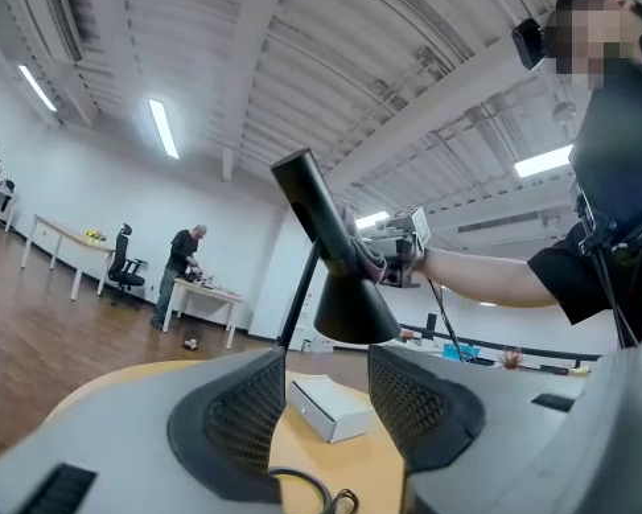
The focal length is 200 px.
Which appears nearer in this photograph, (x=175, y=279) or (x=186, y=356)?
(x=186, y=356)

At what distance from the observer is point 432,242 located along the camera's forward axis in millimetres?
4135

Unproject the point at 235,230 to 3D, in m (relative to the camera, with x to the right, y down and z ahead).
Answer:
(-1.494, -0.450, 3.345)

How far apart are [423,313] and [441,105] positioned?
5.206 meters

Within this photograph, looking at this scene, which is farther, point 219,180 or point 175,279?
point 219,180

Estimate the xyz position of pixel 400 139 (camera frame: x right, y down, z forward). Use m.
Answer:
(0.719, -1.059, 1.549)

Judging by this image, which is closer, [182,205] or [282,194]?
[182,205]

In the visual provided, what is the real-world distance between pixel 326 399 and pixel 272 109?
2.583 m

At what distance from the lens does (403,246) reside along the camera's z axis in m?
0.302

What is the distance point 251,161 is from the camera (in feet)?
10.056

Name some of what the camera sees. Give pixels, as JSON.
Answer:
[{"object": "lamp", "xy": [340, 275]}]

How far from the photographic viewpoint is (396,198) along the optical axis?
299.8 centimetres

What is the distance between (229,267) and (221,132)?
2146mm

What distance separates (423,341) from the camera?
2339 mm

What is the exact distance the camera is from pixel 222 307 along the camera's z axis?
10.502ft

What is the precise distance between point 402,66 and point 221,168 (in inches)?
126.68

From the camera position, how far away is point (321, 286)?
3961 mm

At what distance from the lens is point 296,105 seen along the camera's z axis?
1.808m
